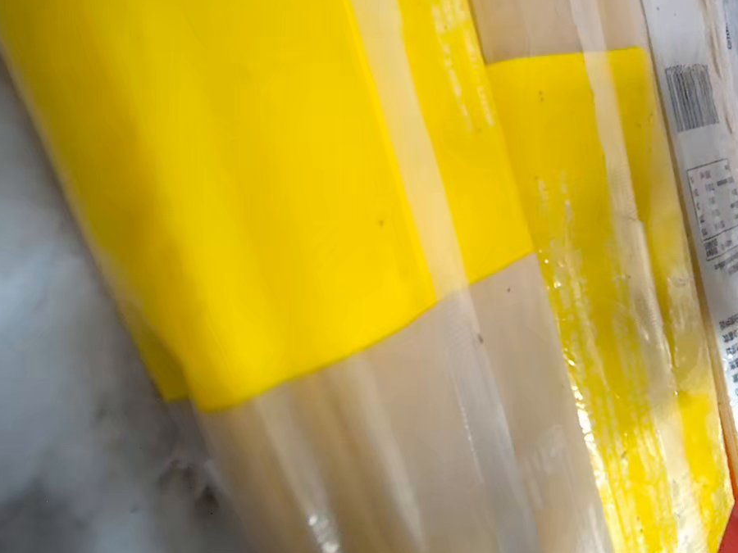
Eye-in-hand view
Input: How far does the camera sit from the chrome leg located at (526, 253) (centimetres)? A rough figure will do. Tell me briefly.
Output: No chrome leg in view, so I can't say.
